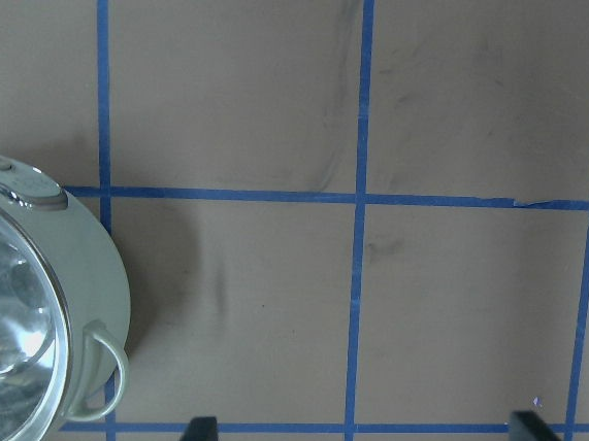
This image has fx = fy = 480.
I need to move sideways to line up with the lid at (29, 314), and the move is 27.8 centimeters to the left.
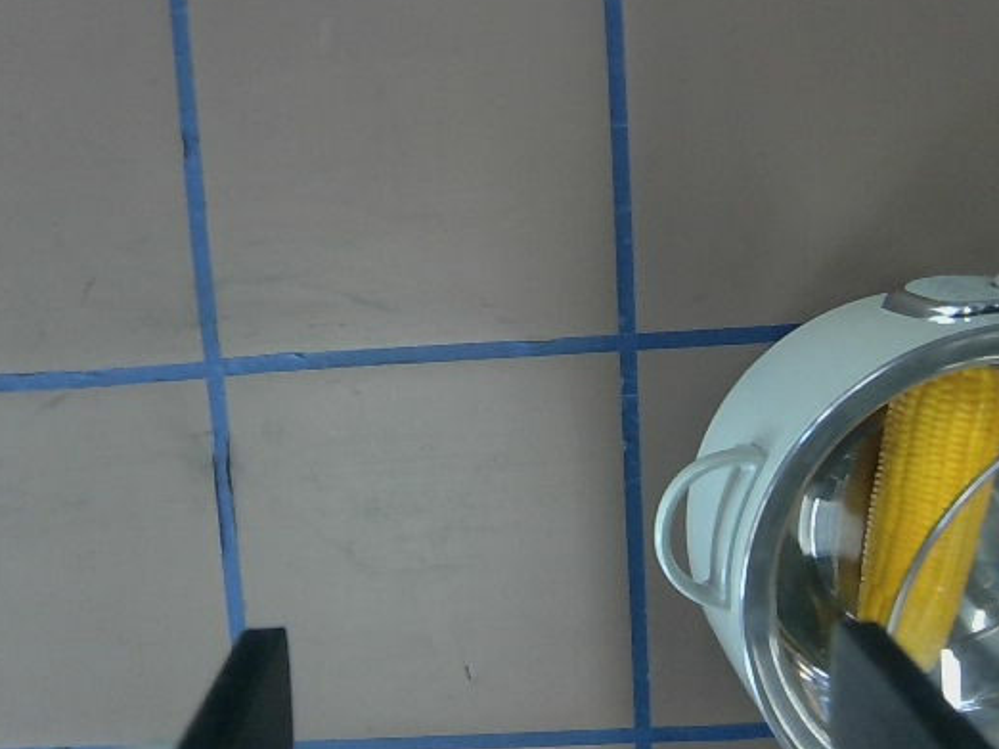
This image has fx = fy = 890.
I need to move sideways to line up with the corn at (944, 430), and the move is 20.2 centimeters to the right.
